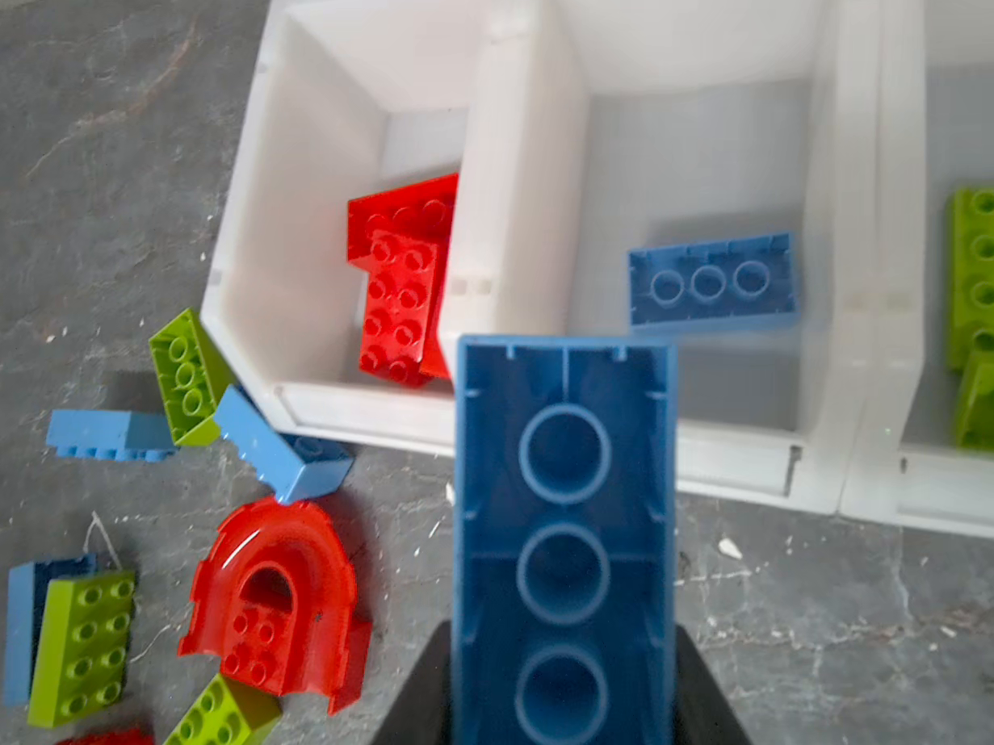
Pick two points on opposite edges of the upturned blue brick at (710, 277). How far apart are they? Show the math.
True size ≈ 3.3 cm
Opposite edges: (707, 243), (716, 330)
Size in pixels = √((716 - 707)² + (330 - 243)²) = 87 px
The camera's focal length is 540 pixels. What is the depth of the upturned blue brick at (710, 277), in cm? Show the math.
Distance = focal length · true size / size in pixels = 540 · 3.3 / 87 = 20.5 cm
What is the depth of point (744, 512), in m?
0.216
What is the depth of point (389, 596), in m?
0.258
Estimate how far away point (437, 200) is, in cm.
25.8
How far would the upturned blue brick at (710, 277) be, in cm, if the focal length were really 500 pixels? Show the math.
Distance = focal length · true size / size in pixels = 500 · 3.3 / 87 = 19.0 cm
